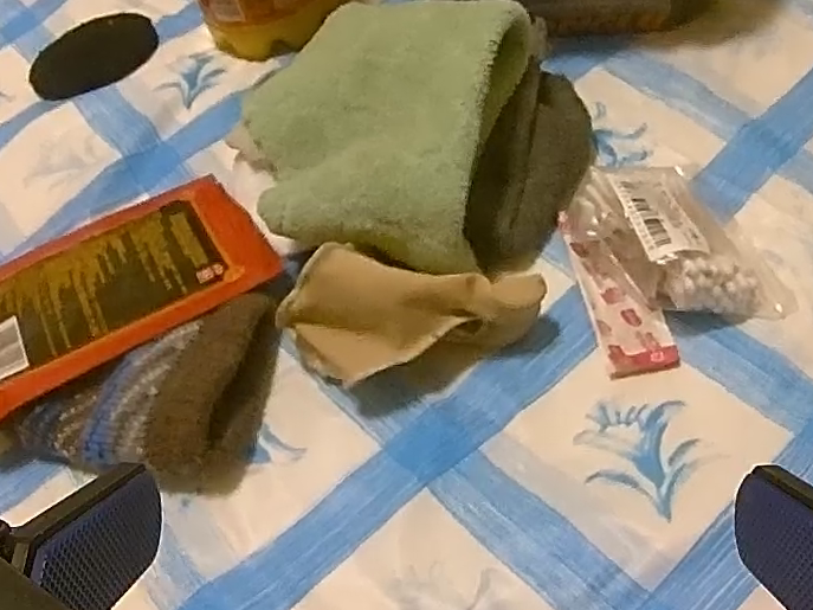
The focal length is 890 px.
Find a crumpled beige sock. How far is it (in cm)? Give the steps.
Position in the image: (415, 325)
Edge pixels: (279, 307), (521, 338)
Size in the image = √((521 − 279)² + (338 − 307)²) = 244 px
Actual size ≈ 9.9 cm
Depth = focal length × actual size ÷ size in the image = 890 × 9.9 ÷ 244 = 36.1 cm
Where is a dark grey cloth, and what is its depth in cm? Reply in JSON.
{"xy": [546, 165], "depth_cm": 39.8}
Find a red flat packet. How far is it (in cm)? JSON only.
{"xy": [96, 295], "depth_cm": 38.5}
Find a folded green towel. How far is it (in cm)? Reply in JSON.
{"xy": [404, 129], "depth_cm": 36.8}
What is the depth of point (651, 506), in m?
0.309
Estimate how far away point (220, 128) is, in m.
0.481
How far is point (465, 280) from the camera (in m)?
0.344
